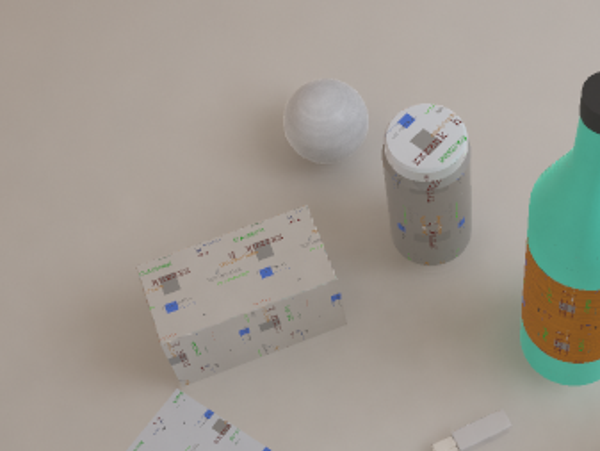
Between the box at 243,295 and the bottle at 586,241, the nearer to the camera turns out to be the bottle.
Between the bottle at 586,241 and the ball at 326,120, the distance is twenty-nine centimetres.
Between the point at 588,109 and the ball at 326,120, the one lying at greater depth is the ball at 326,120.
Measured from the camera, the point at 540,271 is seventy-five centimetres away.
